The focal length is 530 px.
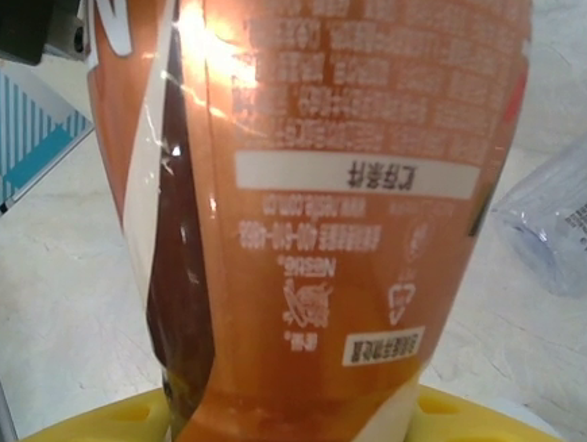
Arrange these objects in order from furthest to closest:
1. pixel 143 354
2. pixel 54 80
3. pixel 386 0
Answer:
pixel 54 80
pixel 143 354
pixel 386 0

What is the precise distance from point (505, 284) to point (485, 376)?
0.049 m

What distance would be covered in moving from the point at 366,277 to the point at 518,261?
0.813 ft

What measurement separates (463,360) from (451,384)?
1.3 centimetres

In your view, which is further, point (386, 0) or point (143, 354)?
point (143, 354)

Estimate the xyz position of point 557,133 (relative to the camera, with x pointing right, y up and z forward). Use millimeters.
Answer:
(151, 50, 307)

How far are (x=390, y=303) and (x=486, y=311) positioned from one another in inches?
9.20

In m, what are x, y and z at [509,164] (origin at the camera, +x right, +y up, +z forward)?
(0.125, 0.033, 0.310)

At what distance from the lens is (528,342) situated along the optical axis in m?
0.252

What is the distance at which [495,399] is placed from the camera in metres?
0.244

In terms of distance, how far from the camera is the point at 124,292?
1.252 feet

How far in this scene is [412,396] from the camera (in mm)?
62

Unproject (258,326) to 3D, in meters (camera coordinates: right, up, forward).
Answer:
(-0.003, -0.010, 0.052)

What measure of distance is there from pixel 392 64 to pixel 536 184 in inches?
8.43

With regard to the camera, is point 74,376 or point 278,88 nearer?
point 278,88

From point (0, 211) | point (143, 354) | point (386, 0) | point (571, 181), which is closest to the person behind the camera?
point (386, 0)

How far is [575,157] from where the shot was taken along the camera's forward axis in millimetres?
236

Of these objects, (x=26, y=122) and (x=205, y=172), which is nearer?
(x=205, y=172)

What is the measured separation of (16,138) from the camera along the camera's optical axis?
57.7 centimetres

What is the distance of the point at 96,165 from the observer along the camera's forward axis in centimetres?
49.1

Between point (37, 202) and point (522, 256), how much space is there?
0.433m

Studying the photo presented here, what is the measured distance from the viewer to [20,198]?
1.802 feet

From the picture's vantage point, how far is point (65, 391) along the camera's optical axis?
353 mm
